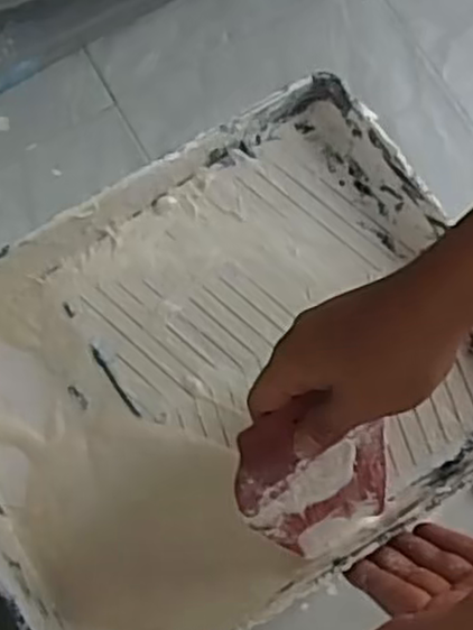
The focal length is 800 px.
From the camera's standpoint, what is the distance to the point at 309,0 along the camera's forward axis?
1090 mm

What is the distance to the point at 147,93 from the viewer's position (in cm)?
107.1

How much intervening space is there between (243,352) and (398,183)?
150 mm

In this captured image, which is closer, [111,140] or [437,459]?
[437,459]

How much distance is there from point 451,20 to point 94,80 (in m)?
0.48

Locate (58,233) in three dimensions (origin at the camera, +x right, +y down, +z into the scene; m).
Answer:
(-0.113, -0.051, 0.504)

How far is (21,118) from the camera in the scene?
1061 mm

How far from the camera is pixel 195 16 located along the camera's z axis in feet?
3.56

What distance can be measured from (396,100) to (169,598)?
0.78 metres

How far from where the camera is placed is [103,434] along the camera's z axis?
51.9cm

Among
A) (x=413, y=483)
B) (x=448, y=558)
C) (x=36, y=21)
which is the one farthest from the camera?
(x=36, y=21)

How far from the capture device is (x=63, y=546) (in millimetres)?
508

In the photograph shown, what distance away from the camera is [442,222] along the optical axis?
20.55 inches

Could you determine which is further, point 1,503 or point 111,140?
point 111,140

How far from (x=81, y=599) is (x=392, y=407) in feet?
0.79

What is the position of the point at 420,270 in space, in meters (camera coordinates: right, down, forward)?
(0.091, -0.021, 0.402)

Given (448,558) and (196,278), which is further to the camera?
(196,278)

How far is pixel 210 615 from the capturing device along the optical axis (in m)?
0.49

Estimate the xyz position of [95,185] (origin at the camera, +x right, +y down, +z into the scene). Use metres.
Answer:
(-0.187, -0.170, 1.059)

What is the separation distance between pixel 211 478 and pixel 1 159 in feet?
2.25

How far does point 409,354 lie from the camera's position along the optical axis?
15.76 inches

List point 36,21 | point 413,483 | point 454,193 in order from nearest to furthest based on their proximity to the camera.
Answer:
point 413,483 < point 36,21 < point 454,193

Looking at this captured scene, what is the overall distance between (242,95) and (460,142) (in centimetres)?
28.8
